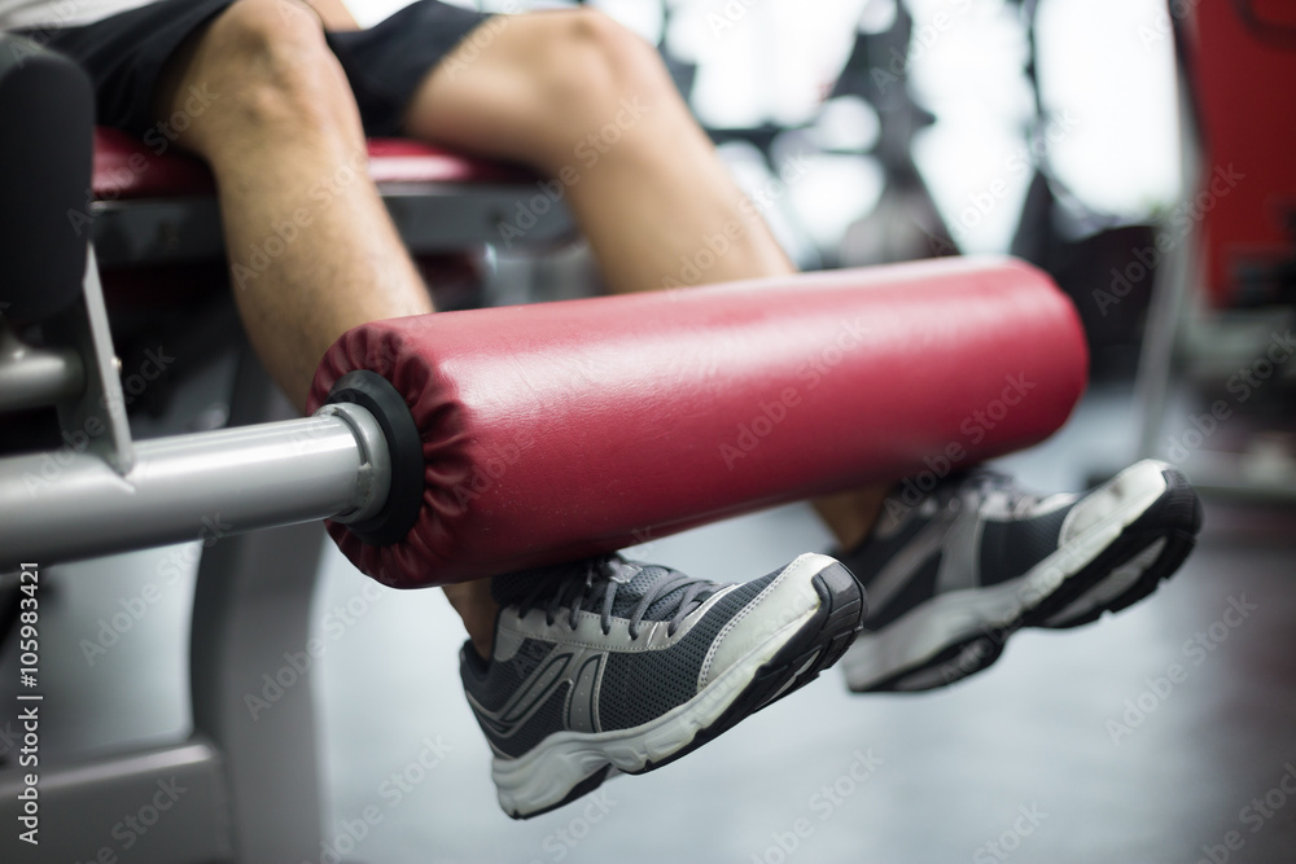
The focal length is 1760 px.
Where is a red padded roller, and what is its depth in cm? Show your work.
Position in the image: (705, 403)
Edge pixels: (332, 527), (1084, 341)
Size in the image = √((1084 − 332)² + (527 − 341)²) = 775 px
Real size ≈ 45.6 cm
Distance = focal length × real size / size in the image = 1760 × 45.6 / 775 = 103.6 cm
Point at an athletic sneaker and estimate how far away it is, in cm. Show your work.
Position in the image: (643, 667)
Edge pixels: (476, 714), (861, 597)
Size in the image = √((861 − 476)² + (714 − 597)²) = 402 px
Real size ≈ 24.3 cm
Distance = focal length × real size / size in the image = 1760 × 24.3 / 402 = 106.4 cm
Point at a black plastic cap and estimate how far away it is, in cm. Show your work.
Position in the image: (397, 448)
Edge pixels: (372, 372), (402, 539)
Size in the image = √((402 − 372)² + (539 − 372)²) = 170 px
Real size ≈ 9.5 cm
Distance = focal length × real size / size in the image = 1760 × 9.5 / 170 = 98.4 cm
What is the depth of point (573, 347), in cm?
100.8
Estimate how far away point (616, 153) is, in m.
1.350
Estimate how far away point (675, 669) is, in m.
1.031
